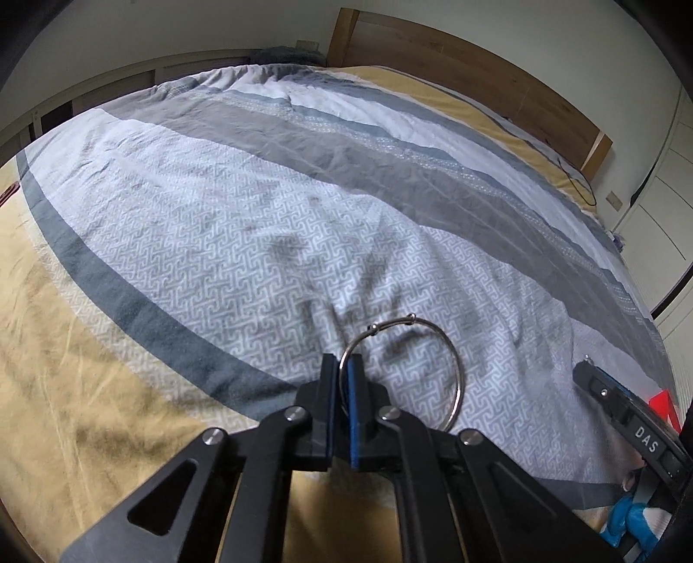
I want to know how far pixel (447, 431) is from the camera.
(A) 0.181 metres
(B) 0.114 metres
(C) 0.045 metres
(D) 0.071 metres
B
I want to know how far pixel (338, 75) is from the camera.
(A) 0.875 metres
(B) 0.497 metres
A
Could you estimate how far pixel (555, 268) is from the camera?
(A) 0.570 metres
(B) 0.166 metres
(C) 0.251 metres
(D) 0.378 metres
C
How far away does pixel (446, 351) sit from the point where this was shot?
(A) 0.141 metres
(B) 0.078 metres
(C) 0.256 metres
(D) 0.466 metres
A
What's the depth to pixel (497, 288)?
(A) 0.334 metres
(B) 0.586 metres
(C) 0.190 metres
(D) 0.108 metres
C
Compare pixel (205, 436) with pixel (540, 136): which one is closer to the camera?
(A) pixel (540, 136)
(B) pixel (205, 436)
B
